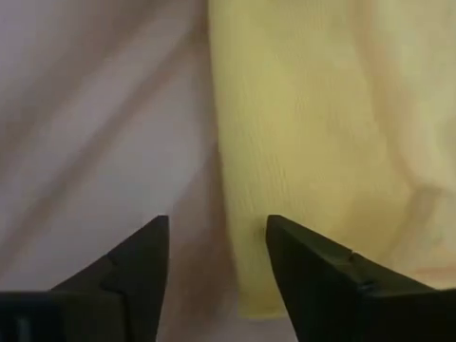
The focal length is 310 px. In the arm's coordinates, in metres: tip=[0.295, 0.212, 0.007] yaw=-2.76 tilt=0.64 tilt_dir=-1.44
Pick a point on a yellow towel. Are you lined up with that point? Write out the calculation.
Yellow towel: at (351, 84)
Going straight down, the gripper lands at: (205, 228)
Error right in the image ≈ 0.073 m
Error up in the image ≈ 0.071 m
Image right, in the arm's axes = (cos(yaw), sin(yaw)) = (cos(-2.76), sin(-2.76)) = (-0.928, -0.372)
Image up, in the arm's axes = (-sin(yaw), cos(yaw)) = (0.372, -0.928)
Move = error right * image right + error up * image up = 0.073 * (-0.928, -0.372) + 0.071 * (0.372, -0.928) = (-0.041, -0.093) m
New position = tip + move = (0.295, 0.212) + (-0.041, -0.093) = (0.254, 0.119) m
Distance to move = sqrt((-0.041)^2 + (-0.093)^2) = 0.102 m
Lined up (within 0.02 m)? 0.102 >= 0.02, so no
